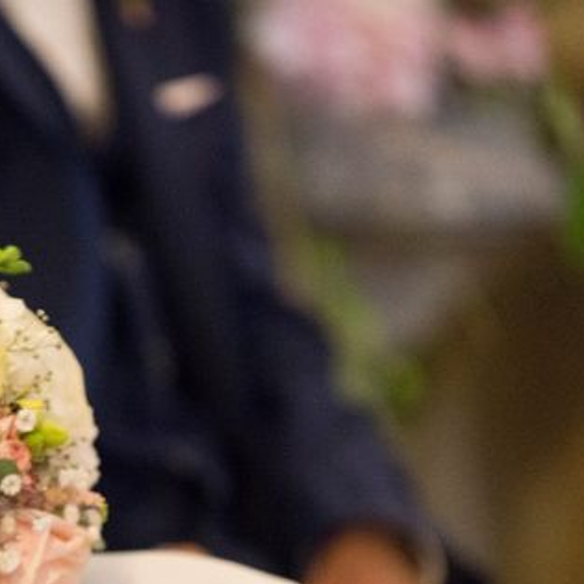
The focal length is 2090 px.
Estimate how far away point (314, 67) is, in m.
1.833
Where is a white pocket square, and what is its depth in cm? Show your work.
Location: (186, 95)
Endpoints: (154, 104), (223, 86)
Span in the image = √((223 - 154)² + (104 - 86)²) = 71 px
Actual span ≈ 5.0 cm
Depth = focal length × actual span / span in the image = 2090 × 5.0 / 71 = 147.2 cm
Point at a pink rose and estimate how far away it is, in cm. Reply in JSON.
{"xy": [38, 573], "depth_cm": 90.2}
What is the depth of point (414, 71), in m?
1.841
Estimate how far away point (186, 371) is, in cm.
149.1
